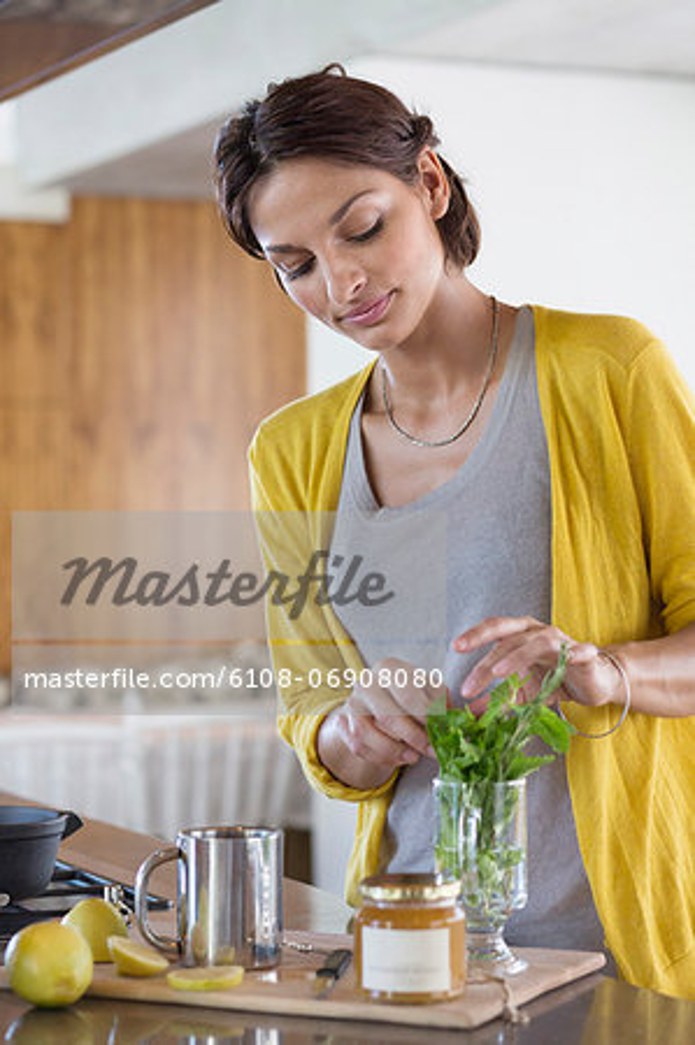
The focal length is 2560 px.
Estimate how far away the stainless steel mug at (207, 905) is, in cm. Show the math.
Opposite edges: (133, 897), (282, 897)
Actual size ≈ 11.2 cm
Size in the image = 282 - 133 = 149 px
Depth = focal length * actual size / size in the image = 2560 * 11.2 / 149 = 192.4 cm
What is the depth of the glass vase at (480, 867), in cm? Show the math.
Opposite edges: (480, 782), (483, 975)
Actual size ≈ 14.4 cm
Size in the image = sqrt((483 - 480)^2 + (975 - 782)^2) = 193 px
Depth = focal length * actual size / size in the image = 2560 * 14.4 / 193 = 191.0 cm
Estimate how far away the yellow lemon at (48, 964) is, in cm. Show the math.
Opposite edges: (4, 964), (93, 964)
Actual size ≈ 6.5 cm
Size in the image = 93 - 4 = 89 px
Depth = focal length * actual size / size in the image = 2560 * 6.5 / 89 = 187.0 cm
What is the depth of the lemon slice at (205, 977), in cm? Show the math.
Opposite edges: (166, 982), (244, 977)
Actual size ≈ 5.7 cm
Size in the image = sqrt((244 - 166)^2 + (982 - 977)^2) = 78 px
Depth = focal length * actual size / size in the image = 2560 * 5.7 / 78 = 187.1 cm
